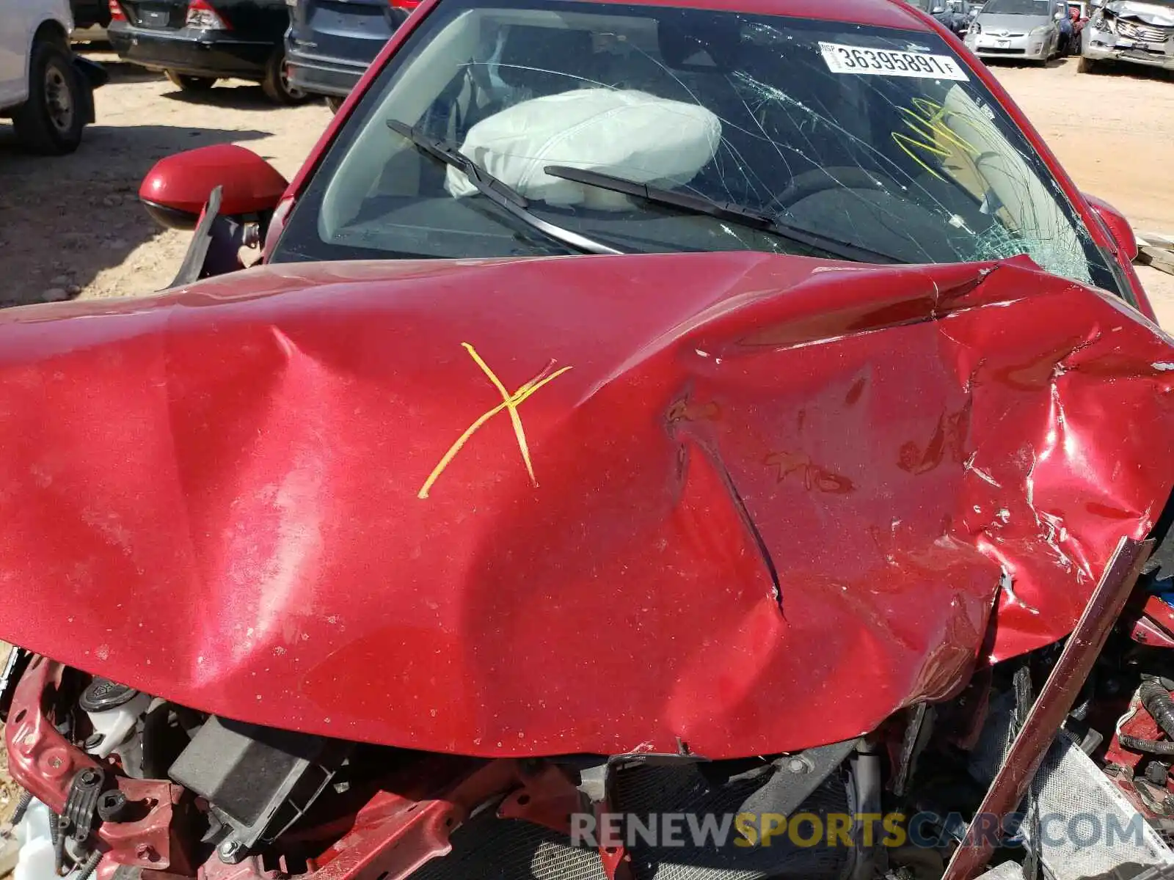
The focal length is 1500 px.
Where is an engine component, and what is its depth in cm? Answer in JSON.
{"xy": [256, 777], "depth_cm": 161.0}
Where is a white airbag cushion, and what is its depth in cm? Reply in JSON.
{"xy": [591, 144], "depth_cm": 230.8}
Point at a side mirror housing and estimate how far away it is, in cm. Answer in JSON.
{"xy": [203, 176], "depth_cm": 250.7}
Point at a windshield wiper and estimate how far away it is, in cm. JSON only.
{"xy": [722, 211], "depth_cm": 224.0}
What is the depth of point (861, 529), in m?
1.79
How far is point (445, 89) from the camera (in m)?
2.47
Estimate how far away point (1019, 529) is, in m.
1.88
